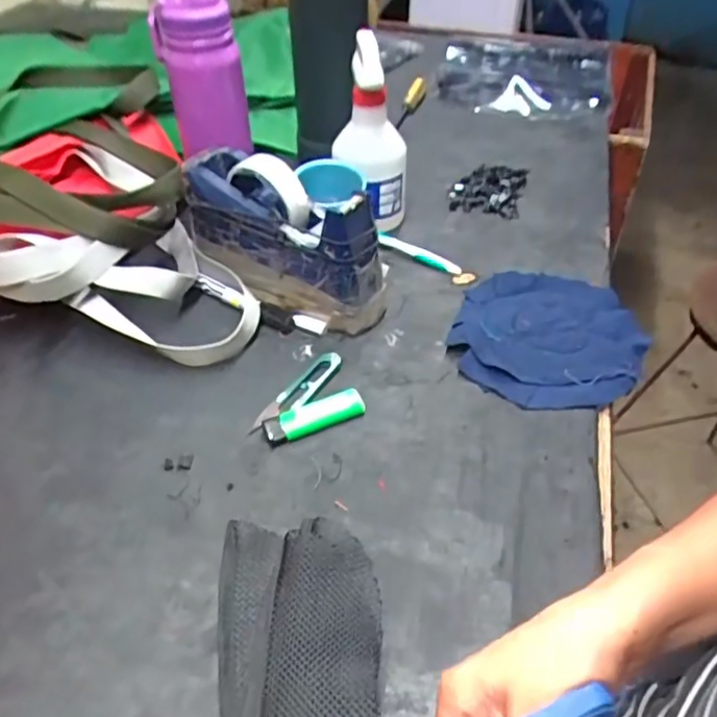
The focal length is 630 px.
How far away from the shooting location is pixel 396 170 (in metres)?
0.66

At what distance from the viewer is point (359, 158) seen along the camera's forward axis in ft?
2.33

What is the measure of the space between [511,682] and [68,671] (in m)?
0.26

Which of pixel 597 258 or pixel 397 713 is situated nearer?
pixel 397 713

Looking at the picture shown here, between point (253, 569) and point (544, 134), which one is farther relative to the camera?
point (544, 134)

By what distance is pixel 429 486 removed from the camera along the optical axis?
464 mm

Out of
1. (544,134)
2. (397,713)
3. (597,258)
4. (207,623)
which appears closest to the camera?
(397,713)

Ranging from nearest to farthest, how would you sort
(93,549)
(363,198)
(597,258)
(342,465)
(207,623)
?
(207,623)
(93,549)
(342,465)
(363,198)
(597,258)

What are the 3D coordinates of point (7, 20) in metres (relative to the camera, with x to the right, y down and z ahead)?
(-0.696, -0.671, 1.258)

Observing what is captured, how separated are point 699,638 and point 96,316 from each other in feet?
1.66

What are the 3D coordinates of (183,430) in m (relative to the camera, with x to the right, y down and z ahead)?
(-0.137, 0.057, 0.496)

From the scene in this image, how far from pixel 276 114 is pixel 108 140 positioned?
0.984ft

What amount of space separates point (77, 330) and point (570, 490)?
45.0cm

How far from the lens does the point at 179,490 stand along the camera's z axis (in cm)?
45.8

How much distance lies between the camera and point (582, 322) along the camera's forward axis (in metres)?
0.57

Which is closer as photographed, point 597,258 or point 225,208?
point 225,208

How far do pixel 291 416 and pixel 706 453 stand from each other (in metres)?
1.35

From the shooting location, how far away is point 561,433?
0.49 m

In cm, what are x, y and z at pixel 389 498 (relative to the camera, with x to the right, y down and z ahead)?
(2.2, 10.0, 45.4)

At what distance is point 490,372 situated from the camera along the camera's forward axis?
53.5 cm

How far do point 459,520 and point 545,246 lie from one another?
1.171 ft

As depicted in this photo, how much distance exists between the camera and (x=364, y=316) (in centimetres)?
57.1

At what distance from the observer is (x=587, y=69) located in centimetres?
104.1
